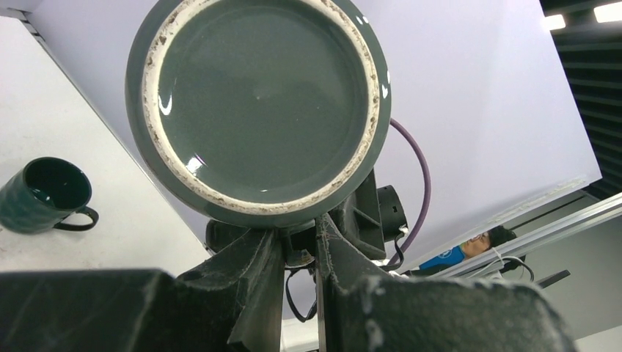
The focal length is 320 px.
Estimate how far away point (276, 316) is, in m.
0.104
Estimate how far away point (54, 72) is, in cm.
65.2
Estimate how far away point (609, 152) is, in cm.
267.2
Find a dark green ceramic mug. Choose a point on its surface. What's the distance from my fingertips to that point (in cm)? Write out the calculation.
Where the fingertips would meet: at (298, 216), depth ≈ 14.9 cm
Dark green ceramic mug: at (28, 197), depth ≈ 41.2 cm
Forward = object depth − fingertip depth = 41.2 − 14.9 = 26.3 cm
Right of the fingertips ≈ -36.4 cm
Down from the fingertips ≈ 0.6 cm
Straight-line distance = √(forward² + right² + down²) = √(26.3² + (-36.4)² + 0.6²) = 44.9 cm
